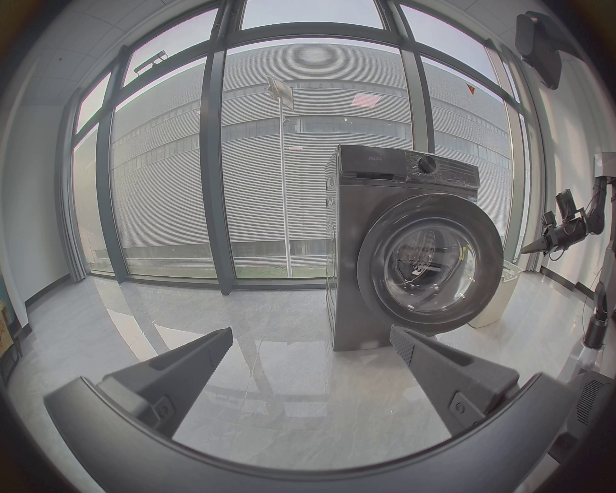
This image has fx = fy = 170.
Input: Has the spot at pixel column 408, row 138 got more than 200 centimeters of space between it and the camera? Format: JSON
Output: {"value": false}
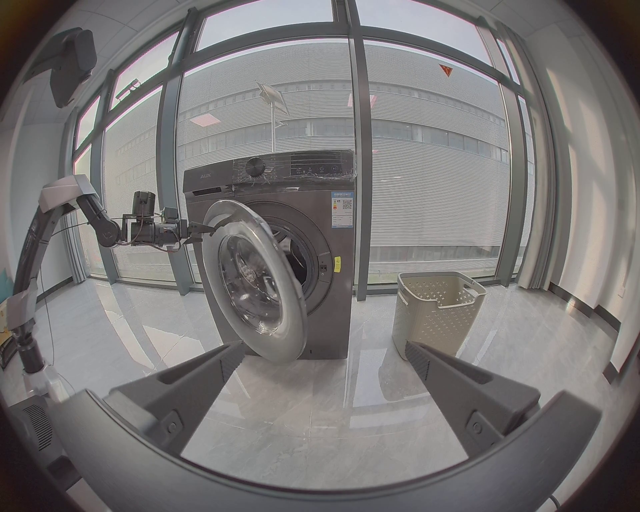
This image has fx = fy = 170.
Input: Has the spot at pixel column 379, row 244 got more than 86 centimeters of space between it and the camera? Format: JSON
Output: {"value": true}
